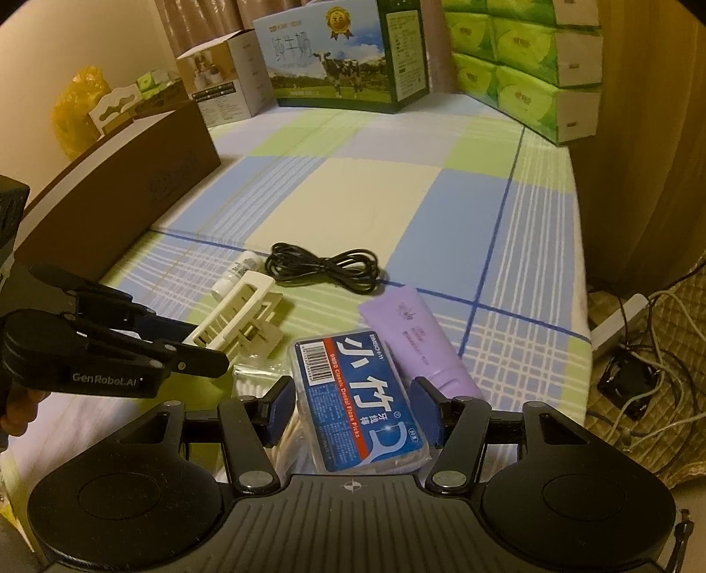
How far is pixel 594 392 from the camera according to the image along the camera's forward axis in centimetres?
44.7

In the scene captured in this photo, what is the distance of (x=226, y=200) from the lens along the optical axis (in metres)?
0.376

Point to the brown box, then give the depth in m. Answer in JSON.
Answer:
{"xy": [119, 207], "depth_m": 0.332}

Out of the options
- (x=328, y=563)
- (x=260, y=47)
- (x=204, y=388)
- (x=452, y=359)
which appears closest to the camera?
(x=328, y=563)

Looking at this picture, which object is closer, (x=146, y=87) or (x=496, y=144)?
(x=496, y=144)

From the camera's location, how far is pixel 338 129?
443 mm

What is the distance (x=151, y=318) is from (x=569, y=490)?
0.244 meters

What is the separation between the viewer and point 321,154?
0.400 meters

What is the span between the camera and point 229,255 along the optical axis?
30.7 cm

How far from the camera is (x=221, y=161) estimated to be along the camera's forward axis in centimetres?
45.9

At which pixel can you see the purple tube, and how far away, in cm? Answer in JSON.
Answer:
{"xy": [417, 340], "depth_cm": 19.2}

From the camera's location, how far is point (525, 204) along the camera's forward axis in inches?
10.88

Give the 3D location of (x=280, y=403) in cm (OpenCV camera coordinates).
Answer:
(-2.5, 3.4, 10.8)

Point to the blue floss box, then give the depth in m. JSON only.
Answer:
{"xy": [360, 397], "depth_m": 0.139}

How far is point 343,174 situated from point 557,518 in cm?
36.9

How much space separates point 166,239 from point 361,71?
1.226 ft

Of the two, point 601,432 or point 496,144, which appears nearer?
point 496,144

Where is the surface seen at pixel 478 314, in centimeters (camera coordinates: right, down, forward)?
(8.7, 0.7, 21.9)

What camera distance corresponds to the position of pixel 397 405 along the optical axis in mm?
136

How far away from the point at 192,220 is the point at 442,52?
51.4 cm
